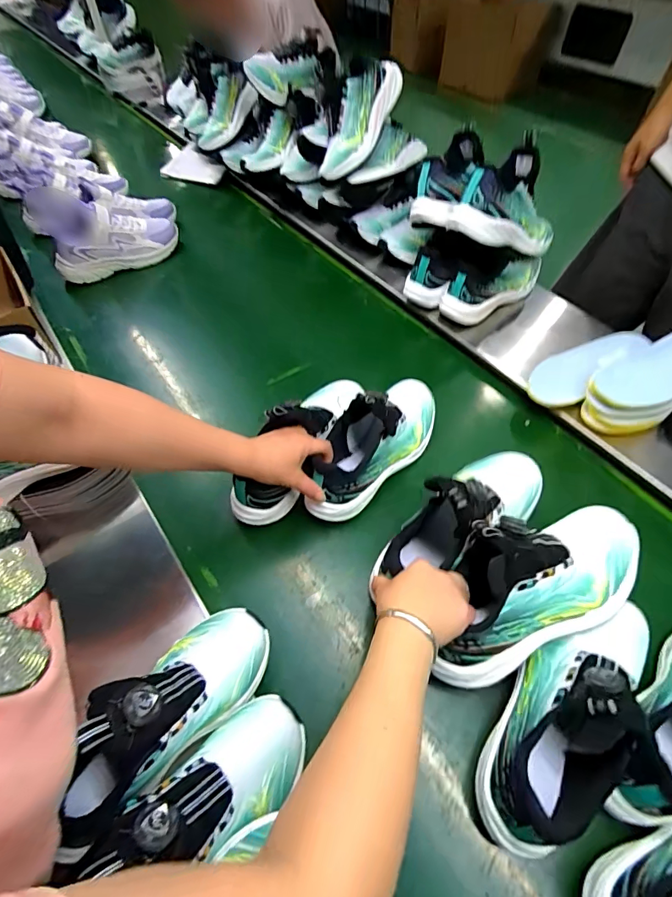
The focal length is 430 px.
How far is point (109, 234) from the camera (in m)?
0.851
